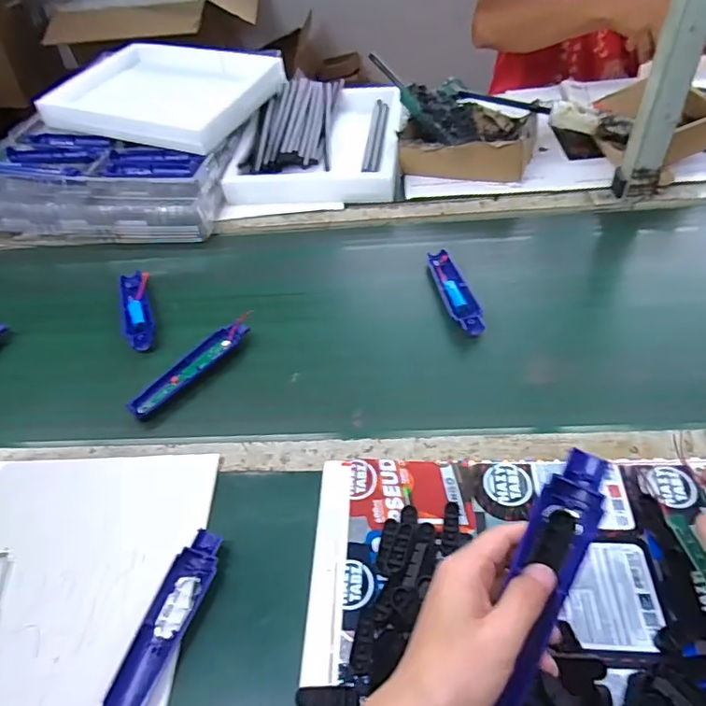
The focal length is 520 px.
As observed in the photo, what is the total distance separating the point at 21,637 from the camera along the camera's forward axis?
452mm

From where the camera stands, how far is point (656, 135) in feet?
2.349

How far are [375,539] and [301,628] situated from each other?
0.312ft

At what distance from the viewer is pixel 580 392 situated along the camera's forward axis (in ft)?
1.979

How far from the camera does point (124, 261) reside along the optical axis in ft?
2.789

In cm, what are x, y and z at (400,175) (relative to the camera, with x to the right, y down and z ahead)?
(8.0, -30.2, 88.7)

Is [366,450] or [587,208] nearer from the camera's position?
[366,450]

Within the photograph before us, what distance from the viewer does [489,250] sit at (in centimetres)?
75.3

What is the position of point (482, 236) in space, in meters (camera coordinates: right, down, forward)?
(0.192, -0.173, 0.778)

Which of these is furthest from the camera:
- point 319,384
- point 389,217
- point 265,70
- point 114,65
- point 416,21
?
point 416,21

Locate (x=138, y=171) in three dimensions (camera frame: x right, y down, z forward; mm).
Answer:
(-363, -308, 887)

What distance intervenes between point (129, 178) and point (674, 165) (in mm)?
898

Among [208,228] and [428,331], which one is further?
[208,228]

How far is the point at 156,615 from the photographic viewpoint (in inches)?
17.38

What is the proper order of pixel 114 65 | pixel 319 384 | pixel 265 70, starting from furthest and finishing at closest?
pixel 114 65
pixel 265 70
pixel 319 384

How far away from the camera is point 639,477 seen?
48.7cm

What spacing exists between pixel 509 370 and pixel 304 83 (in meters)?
0.772

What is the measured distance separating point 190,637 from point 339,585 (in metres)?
0.132

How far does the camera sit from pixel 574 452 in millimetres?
341

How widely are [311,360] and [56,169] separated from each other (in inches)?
24.28

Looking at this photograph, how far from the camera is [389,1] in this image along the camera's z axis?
2.107 m

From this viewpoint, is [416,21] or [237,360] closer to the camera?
[237,360]

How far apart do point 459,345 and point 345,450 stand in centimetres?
21.2
